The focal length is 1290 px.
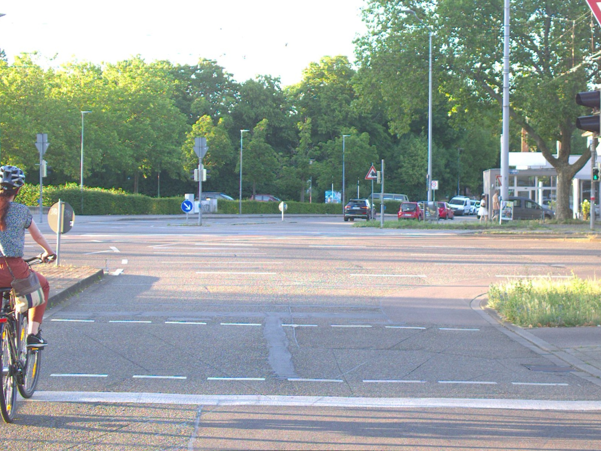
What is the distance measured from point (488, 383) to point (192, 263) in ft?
53.0

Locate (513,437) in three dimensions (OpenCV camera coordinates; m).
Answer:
(1.46, 1.45, 8.87)

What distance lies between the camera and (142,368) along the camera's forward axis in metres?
11.9

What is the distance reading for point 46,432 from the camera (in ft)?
28.1

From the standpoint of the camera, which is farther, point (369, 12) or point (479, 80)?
point (369, 12)

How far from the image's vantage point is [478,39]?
64.0m

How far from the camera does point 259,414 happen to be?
955 cm

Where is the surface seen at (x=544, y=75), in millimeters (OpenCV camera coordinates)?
(12461, -7592, 65691)

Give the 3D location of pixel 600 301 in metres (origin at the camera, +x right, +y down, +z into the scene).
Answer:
(4.38, 1.10, 18.80)

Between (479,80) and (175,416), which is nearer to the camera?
(175,416)

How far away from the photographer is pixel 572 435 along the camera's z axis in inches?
352

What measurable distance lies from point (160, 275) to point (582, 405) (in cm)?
1465

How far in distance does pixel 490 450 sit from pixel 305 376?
3.73 metres

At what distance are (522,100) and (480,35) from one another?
11808 mm

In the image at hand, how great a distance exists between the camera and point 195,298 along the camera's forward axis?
760 inches

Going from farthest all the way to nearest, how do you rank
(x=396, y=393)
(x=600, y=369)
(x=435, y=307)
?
(x=435, y=307) > (x=600, y=369) > (x=396, y=393)

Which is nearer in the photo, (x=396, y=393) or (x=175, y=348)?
(x=396, y=393)

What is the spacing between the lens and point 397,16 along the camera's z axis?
68.4m

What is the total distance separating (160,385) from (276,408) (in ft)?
4.81

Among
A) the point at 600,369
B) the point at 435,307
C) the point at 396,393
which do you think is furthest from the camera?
the point at 435,307

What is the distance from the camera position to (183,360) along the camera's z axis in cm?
1262

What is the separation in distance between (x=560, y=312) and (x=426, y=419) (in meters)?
8.09

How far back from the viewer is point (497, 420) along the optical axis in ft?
31.1
